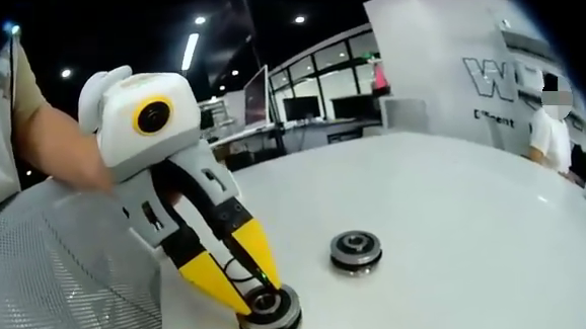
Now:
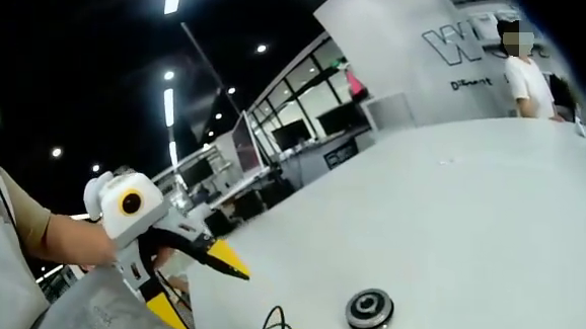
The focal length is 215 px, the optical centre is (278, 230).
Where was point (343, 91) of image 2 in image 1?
[365, 83]
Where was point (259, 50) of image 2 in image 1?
[297, 20]
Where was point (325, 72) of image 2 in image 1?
[355, 60]
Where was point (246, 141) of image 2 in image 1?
[259, 96]
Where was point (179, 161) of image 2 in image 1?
hidden
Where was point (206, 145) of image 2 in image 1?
[214, 98]
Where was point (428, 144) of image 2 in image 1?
[435, 148]
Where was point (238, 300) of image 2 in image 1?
hidden
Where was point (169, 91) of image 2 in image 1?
[195, 36]
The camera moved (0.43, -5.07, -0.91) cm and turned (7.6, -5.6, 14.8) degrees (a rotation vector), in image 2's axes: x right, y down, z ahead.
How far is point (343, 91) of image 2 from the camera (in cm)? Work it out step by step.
Same point in image 1: (365, 83)
Lens distortion: too large to triangulate
Estimated depth ≈ 273.0 cm
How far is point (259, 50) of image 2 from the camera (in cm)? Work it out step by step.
Same point in image 1: (297, 20)
Lens distortion: too large to triangulate
Estimated depth ≈ 248.6 cm
